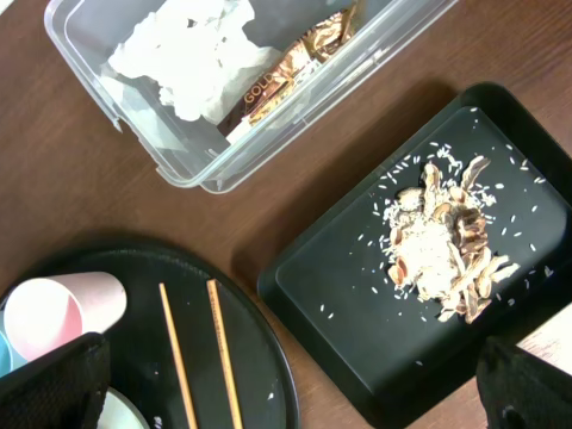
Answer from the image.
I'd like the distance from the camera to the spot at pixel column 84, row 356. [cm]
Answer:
8.5 cm
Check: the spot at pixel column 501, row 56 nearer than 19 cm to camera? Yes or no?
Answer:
No
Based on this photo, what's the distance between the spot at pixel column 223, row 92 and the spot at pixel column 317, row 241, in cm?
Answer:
16.5 cm
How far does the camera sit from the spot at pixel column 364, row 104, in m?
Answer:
0.366 m
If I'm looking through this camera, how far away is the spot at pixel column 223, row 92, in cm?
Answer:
35.6 cm
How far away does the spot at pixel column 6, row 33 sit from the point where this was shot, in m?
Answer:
0.433 m
